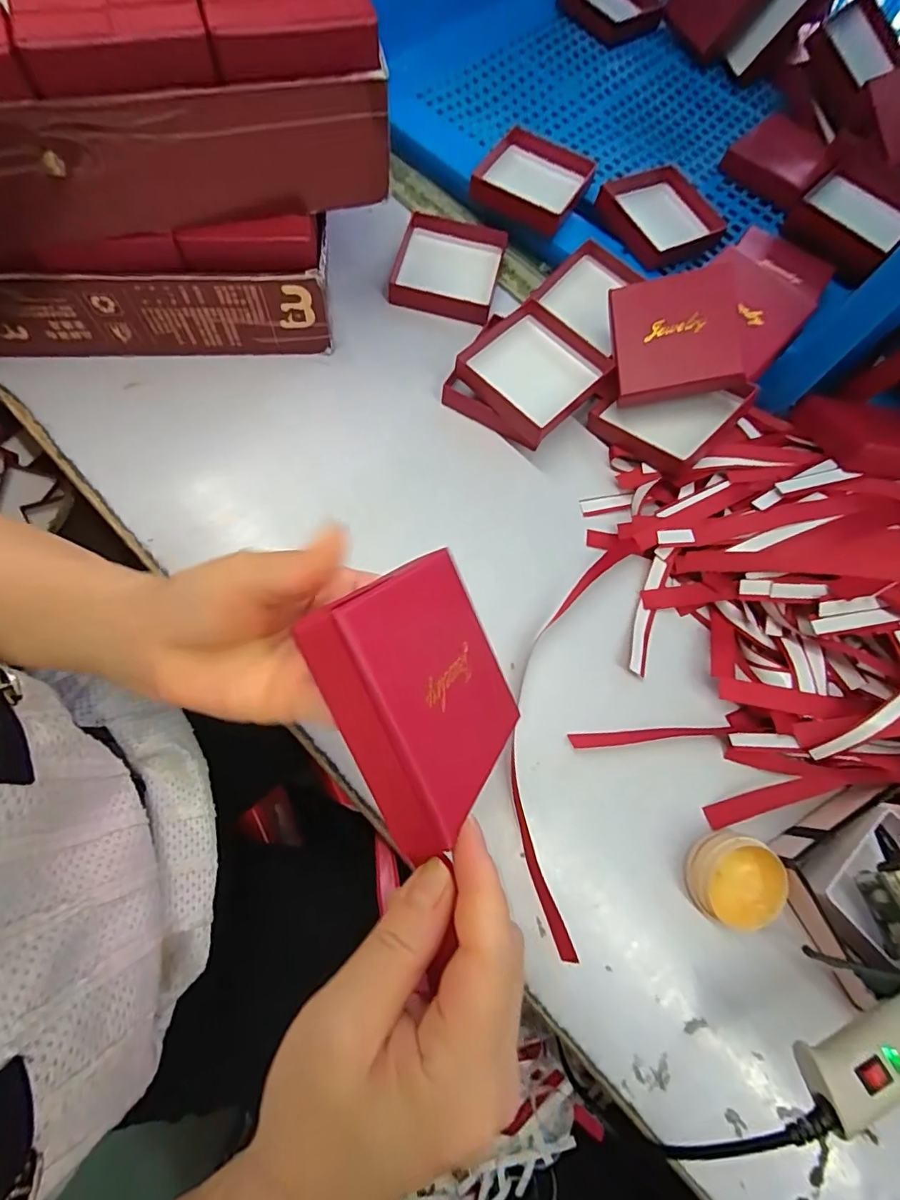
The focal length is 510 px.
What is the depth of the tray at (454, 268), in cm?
46.8
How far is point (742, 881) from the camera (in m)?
0.302
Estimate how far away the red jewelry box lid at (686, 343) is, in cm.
39.3
